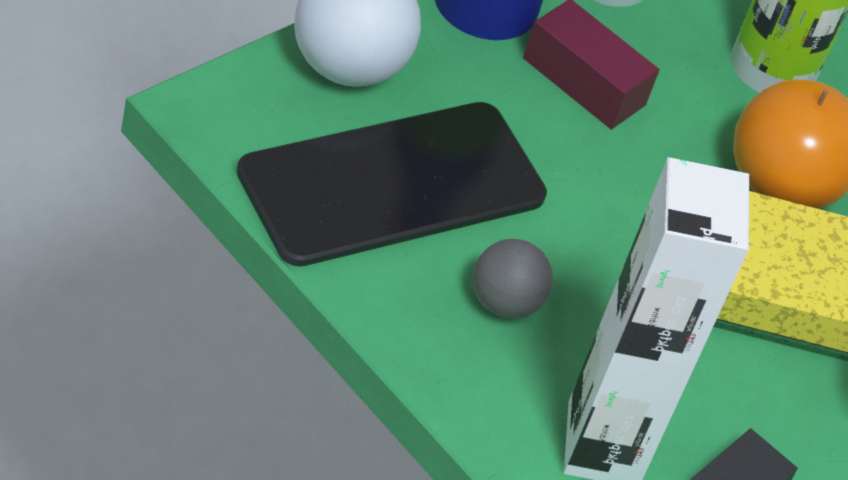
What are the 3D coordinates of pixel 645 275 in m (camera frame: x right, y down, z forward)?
(0.096, 0.015, 1.103)

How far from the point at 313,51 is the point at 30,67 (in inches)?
41.93

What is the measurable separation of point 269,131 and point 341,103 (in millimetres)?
46

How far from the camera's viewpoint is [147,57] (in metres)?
2.372

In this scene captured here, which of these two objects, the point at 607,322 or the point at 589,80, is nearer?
the point at 607,322

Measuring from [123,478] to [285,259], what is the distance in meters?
0.845

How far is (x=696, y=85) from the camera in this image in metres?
1.404

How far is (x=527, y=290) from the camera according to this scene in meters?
1.243

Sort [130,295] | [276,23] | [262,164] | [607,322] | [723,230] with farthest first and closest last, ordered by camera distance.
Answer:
1. [276,23]
2. [130,295]
3. [262,164]
4. [607,322]
5. [723,230]

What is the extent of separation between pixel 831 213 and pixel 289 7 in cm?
120.4

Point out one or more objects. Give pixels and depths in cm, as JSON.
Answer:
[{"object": "ball", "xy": [513, 278], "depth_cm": 124.1}, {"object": "block", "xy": [590, 63], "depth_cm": 135.4}]

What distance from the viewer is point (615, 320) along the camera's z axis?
3.793 ft

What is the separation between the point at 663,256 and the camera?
42.89 inches

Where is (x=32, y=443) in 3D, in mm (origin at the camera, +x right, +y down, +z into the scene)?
(-320, 166, 2072)

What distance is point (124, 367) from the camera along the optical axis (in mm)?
2139

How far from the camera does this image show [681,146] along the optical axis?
4.498 ft

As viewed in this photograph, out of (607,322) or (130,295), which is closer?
(607,322)

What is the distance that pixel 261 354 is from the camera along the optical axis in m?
2.176
